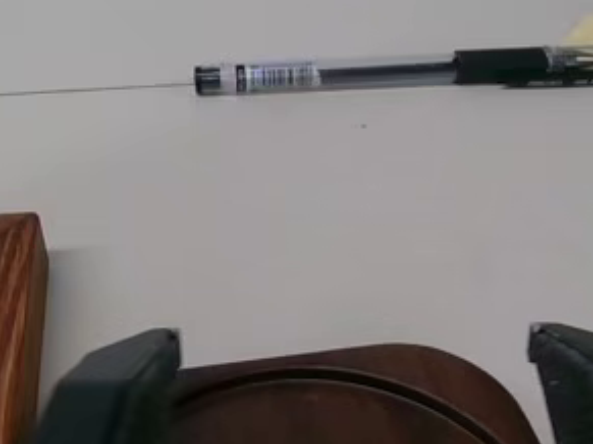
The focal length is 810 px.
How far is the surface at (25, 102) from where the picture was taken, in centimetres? 24.2 centimetres
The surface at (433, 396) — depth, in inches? 5.9 inches
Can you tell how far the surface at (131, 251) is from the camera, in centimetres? 19.2 centimetres
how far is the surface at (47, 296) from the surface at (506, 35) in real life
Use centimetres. 19.4 centimetres
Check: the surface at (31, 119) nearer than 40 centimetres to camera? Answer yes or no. Yes
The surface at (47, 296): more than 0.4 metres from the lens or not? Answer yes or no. No
